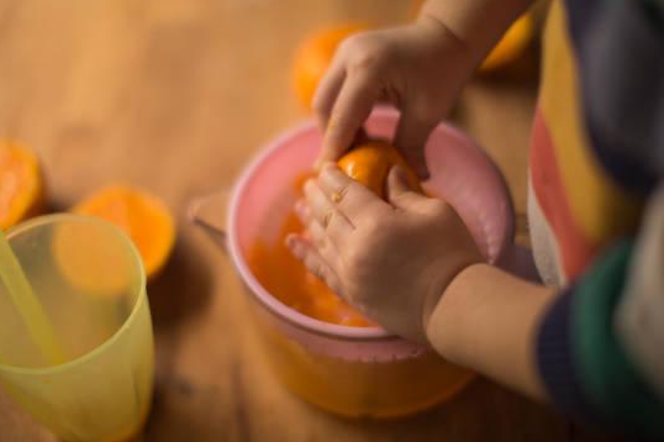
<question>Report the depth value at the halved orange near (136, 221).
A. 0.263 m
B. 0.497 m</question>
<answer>B.</answer>
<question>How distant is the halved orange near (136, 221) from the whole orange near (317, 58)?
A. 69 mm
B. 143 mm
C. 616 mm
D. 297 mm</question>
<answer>B.</answer>
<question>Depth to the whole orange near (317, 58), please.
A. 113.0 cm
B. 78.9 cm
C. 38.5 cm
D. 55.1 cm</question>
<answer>D.</answer>
